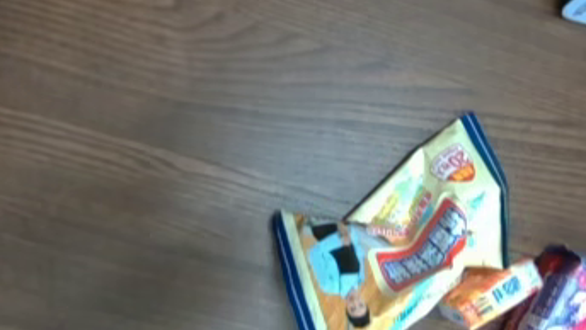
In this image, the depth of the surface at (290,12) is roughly 46.8 cm.
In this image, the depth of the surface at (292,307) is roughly 45.3 cm.
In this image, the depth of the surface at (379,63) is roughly 47.6 cm.
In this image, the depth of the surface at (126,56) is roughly 44.8 cm.
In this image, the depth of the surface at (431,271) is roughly 40.3 cm.
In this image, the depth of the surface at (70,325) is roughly 43.1 cm.
